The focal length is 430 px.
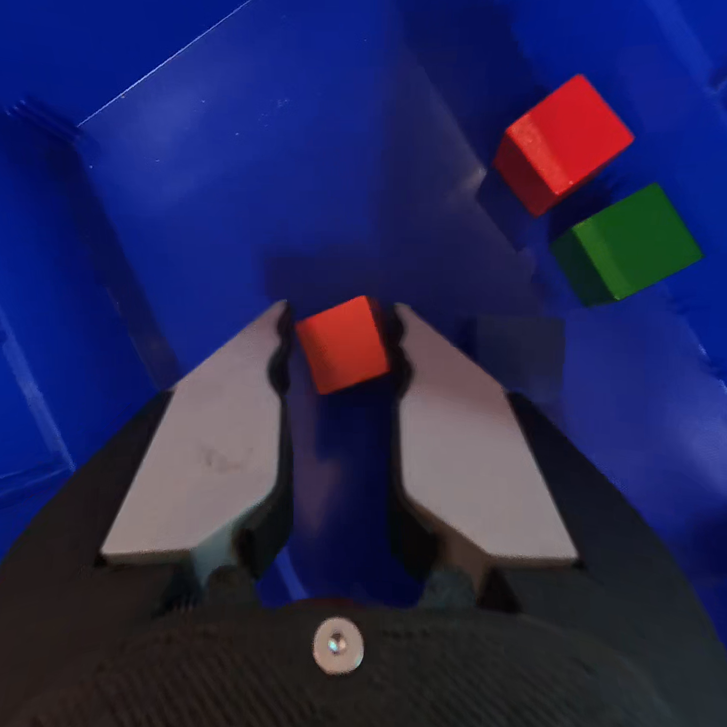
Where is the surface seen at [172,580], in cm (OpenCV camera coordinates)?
(-2.7, 3.0, 6.0)

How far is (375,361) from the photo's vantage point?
135 mm

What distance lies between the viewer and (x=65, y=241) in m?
0.16

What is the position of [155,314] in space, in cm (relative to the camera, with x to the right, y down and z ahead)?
(-8.6, -2.1, 17.1)

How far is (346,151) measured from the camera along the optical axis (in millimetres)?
158

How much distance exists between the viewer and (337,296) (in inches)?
6.36

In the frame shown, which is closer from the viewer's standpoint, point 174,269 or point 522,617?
point 522,617

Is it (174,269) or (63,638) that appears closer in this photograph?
(63,638)

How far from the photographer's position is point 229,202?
16.5cm

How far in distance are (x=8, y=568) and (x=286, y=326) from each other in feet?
0.25

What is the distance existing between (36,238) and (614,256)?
0.19 m

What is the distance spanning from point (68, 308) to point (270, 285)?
0.07 metres

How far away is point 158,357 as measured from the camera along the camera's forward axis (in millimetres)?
172

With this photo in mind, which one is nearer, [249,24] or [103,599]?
[103,599]

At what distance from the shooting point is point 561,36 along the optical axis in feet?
0.43

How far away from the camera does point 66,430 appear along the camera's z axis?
5.10 inches

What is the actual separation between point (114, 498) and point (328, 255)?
11.5 cm

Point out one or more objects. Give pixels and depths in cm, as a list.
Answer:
- green cube (626, 244): 12.4 cm
- blue bin (218, 166): 16.4 cm
- orange-red cube (343, 343): 13.6 cm
- red cube (562, 141): 12.2 cm
